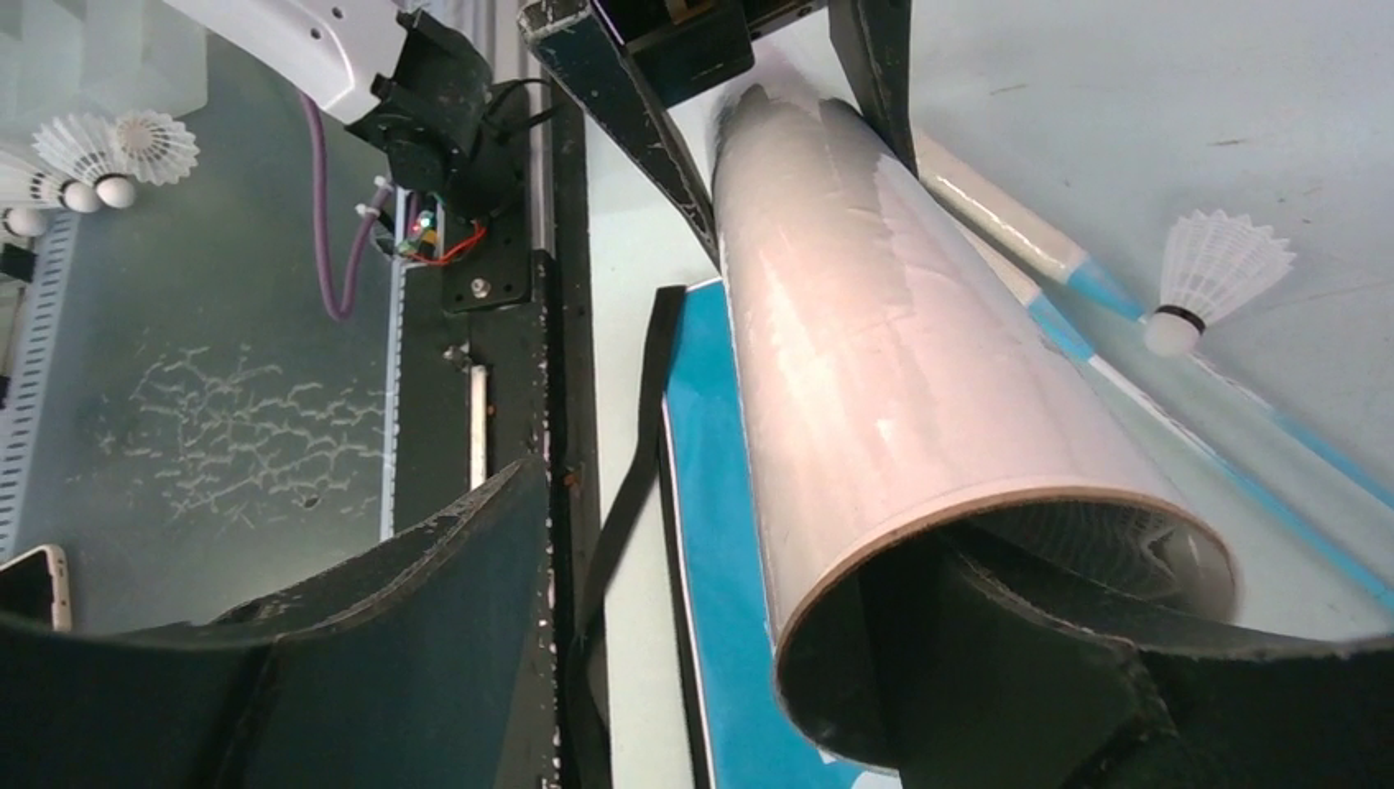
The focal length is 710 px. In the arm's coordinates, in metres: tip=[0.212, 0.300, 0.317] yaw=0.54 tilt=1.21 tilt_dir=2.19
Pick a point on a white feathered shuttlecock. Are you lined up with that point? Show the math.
White feathered shuttlecock: at (1227, 262)
Where the gripper would land if it went straight down: (800, 573)
Gap right in the image ~ 0.241 m
Gap up in the image ~ 0.157 m
Image right, in the arm's axes = (cos(yaw), sin(yaw)) = (cos(0.54), sin(0.54)) = (0.858, 0.514)
Image up, in the arm's axes = (-sin(yaw), cos(yaw)) = (-0.514, 0.858)
Move = gap right * image right + gap up * image up = 0.241 * (0.858, 0.514) + 0.157 * (-0.514, 0.858) = (0.126, 0.259) m
New position = tip + move = (0.212, 0.300) + (0.126, 0.259) = (0.338, 0.559) m
Distance to move = sqrt(0.126**2 + 0.259**2) = 0.288 m
Lined up (within 0.02 m)? 0.288 >= 0.02, so no
